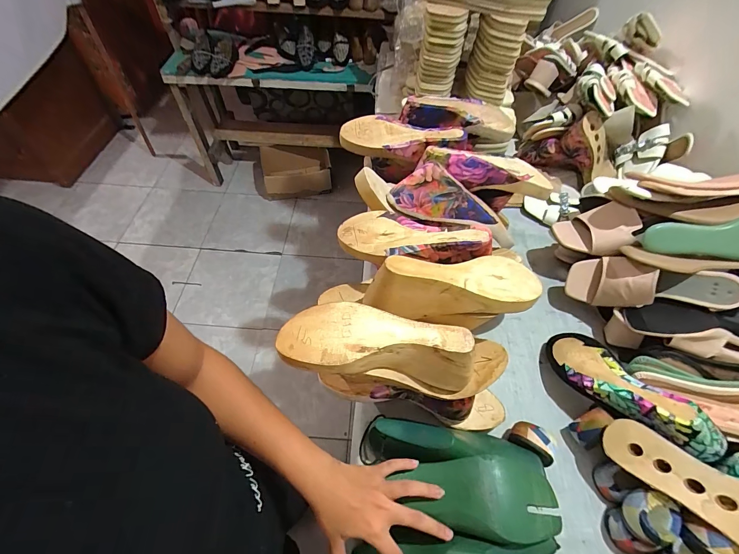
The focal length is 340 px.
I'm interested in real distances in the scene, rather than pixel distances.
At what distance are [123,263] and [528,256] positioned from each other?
733 mm

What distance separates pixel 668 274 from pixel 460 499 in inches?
19.93

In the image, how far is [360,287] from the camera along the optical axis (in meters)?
0.508

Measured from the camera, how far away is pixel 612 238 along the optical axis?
2.045ft

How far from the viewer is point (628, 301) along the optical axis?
22.65 inches

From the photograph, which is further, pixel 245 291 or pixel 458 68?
pixel 245 291

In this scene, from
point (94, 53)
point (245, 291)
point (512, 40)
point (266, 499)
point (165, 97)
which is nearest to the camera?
point (266, 499)

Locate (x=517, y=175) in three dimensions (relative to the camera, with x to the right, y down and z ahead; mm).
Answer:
(233, -159, 530)

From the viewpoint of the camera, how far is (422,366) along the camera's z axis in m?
0.397

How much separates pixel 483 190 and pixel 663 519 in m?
0.495

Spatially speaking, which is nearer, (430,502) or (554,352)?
(430,502)

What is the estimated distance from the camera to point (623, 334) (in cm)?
60.1

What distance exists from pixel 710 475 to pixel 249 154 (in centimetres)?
238.8

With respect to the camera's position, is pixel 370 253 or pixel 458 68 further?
pixel 458 68

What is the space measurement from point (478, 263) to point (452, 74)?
1.663ft

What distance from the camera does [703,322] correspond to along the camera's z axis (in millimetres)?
533

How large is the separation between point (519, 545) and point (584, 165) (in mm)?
830

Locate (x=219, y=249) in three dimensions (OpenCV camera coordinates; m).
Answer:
(-0.762, -0.141, 1.708)

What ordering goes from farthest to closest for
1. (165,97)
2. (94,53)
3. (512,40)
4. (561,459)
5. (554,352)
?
(165,97)
(94,53)
(512,40)
(554,352)
(561,459)

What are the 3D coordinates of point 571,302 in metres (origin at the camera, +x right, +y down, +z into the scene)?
(0.404, 0.051, 0.674)

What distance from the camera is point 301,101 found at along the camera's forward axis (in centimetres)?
214.6

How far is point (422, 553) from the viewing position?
0.386 metres

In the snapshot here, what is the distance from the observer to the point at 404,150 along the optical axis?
1.898ft
